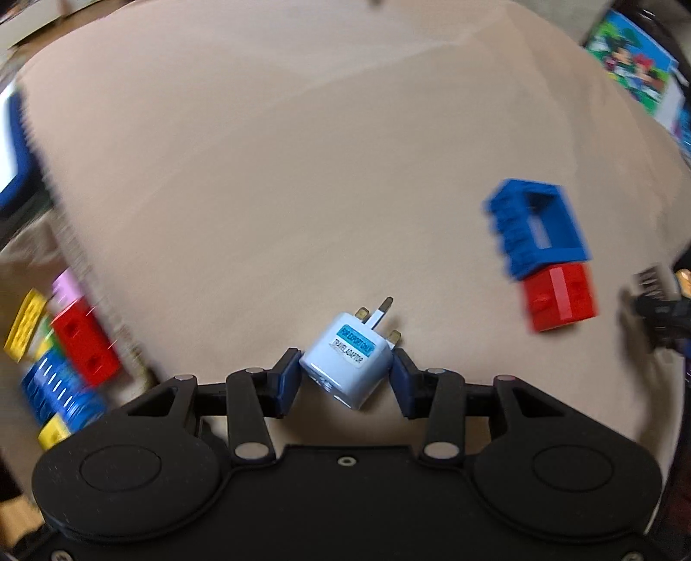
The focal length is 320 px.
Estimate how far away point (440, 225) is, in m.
0.210
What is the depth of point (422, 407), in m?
0.103
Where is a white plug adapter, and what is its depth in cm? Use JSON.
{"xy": [349, 359], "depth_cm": 13.3}
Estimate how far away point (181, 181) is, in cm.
19.2
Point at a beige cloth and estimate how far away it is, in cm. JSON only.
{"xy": [258, 170], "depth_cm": 20.2}
